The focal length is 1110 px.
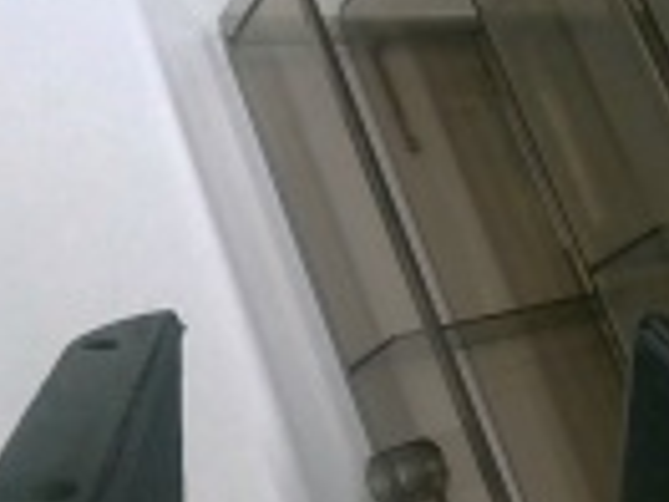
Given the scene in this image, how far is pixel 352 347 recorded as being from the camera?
8.38 inches

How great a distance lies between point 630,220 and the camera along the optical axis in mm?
190

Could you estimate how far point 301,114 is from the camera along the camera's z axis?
23.1cm

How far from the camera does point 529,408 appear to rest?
0.683ft

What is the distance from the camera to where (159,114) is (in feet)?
0.709

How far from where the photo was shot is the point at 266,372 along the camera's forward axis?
20.2 centimetres

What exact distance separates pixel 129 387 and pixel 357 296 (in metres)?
0.135

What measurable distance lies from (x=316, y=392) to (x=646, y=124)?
0.246ft

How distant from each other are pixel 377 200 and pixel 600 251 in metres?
0.043

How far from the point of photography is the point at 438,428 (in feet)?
0.661

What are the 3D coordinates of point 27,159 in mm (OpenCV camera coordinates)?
(-55, -16, 198)

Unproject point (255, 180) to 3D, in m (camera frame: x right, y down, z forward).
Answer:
(-0.016, -0.014, 0.221)

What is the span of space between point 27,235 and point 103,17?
53 millimetres

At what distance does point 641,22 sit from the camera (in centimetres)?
18.5

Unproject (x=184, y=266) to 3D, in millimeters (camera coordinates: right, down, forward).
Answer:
(-28, 3, 204)

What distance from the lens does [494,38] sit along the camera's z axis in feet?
0.695
